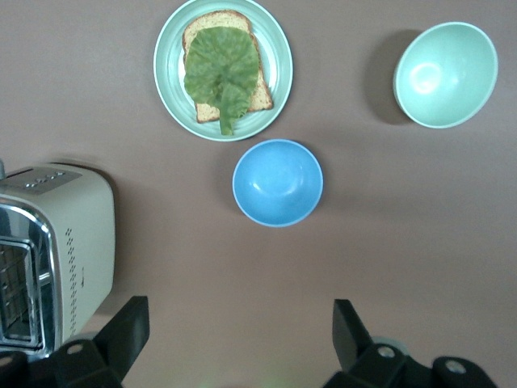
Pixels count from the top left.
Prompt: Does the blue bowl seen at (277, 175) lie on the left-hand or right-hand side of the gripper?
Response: right

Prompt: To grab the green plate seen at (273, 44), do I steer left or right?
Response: right

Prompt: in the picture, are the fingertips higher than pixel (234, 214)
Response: no

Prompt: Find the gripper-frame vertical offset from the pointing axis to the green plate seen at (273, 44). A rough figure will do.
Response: up: 26 centimetres

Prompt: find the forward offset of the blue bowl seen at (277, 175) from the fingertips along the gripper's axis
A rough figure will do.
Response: approximately 35 centimetres

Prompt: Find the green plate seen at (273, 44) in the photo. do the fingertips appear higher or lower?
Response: lower

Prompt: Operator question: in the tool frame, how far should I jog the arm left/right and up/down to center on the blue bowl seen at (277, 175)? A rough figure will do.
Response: right: 4 centimetres, up: 7 centimetres

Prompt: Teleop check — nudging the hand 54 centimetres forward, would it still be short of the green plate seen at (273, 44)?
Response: no

